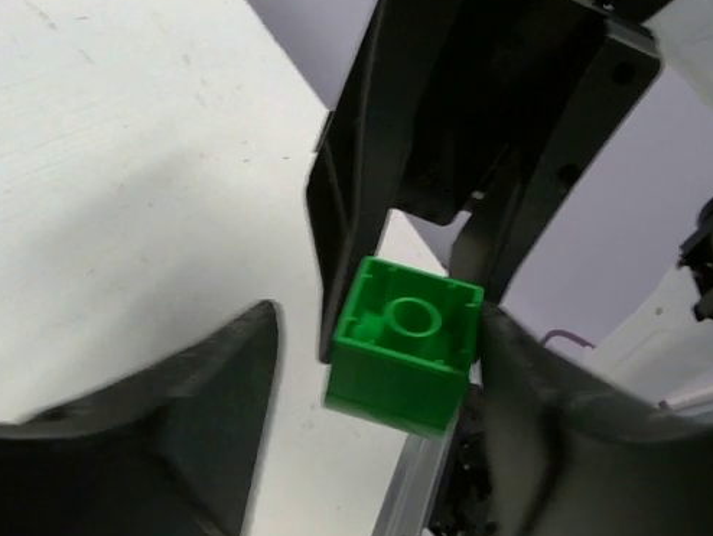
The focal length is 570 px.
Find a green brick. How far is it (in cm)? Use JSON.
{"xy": [404, 338], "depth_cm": 13.3}
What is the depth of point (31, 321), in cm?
32.6
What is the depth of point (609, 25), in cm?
15.9
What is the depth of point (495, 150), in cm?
20.1
